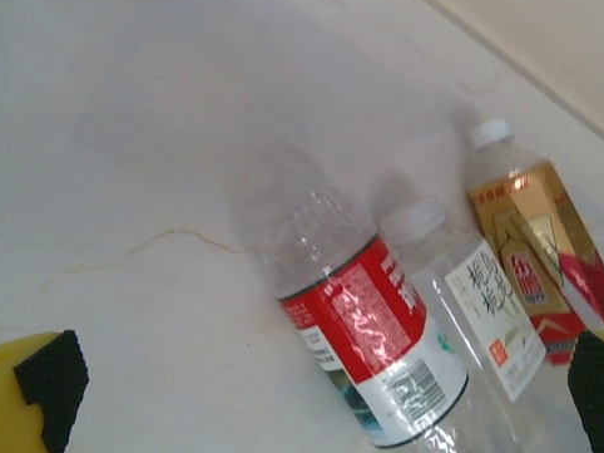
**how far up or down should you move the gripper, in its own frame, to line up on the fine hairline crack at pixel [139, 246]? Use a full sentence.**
The gripper's vertical error to the fine hairline crack at pixel [139, 246], expressed in its own frame, is 66 millimeters down.

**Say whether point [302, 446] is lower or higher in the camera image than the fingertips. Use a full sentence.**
Point [302, 446] is lower in the camera image.

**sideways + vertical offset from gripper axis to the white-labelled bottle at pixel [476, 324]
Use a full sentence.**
In the end effector's frame, pointing the fingers straight at the white-labelled bottle at pixel [476, 324] calls for a shift of 90 millimeters right and 129 millimeters down.

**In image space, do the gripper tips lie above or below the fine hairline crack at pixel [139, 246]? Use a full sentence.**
In the picture, the gripper tips are below the fine hairline crack at pixel [139, 246].

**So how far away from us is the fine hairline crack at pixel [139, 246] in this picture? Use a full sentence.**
The z-distance from the camera to the fine hairline crack at pixel [139, 246] is 242 millimeters.

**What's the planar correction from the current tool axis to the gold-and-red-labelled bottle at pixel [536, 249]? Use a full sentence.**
The in-plane displacement from the gripper axis to the gold-and-red-labelled bottle at pixel [536, 249] amounts to 152 millimeters right and 125 millimeters down.

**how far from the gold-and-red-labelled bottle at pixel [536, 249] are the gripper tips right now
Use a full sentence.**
The gap between the jaw tips and the gold-and-red-labelled bottle at pixel [536, 249] is about 294 millimeters.

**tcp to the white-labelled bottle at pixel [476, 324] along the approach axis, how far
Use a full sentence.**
The forward distance from the fingertips along the gripper's pointing direction to the white-labelled bottle at pixel [476, 324] is 148 millimeters.

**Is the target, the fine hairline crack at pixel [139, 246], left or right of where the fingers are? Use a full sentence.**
Measured against the claw, the fine hairline crack at pixel [139, 246] lies left.

